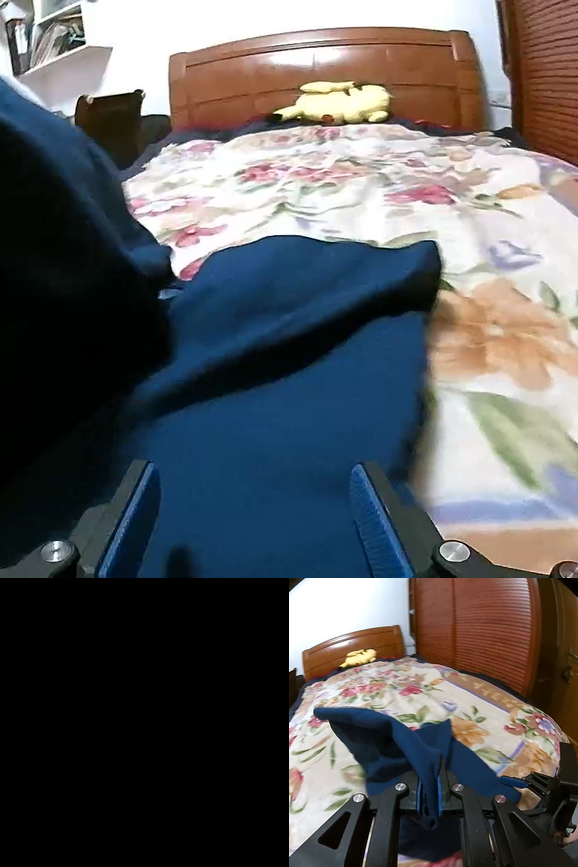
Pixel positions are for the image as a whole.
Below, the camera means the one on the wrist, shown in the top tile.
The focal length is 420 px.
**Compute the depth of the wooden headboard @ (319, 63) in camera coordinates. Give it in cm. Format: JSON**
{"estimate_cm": 169.7}

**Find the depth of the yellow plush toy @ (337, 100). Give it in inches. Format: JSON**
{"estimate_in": 61.9}

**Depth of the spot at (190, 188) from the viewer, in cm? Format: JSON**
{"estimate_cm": 93.2}

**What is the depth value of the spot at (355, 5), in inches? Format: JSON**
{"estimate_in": 63.9}

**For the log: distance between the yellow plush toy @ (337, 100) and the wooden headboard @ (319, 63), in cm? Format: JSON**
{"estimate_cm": 28.8}

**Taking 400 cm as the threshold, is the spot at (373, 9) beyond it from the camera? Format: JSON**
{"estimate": false}

